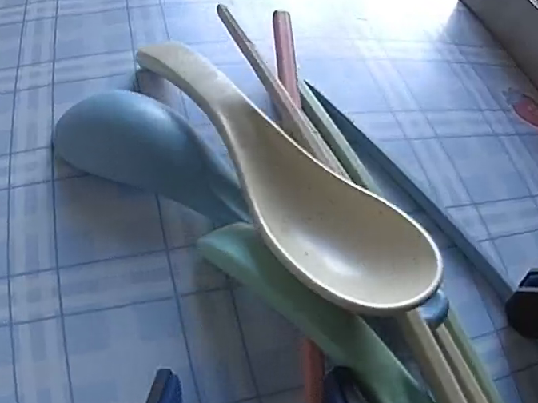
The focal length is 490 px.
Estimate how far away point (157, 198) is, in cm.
16.2
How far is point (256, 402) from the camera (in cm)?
13.6
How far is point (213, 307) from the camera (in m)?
0.147
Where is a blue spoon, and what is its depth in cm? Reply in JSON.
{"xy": [122, 137], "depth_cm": 15.2}
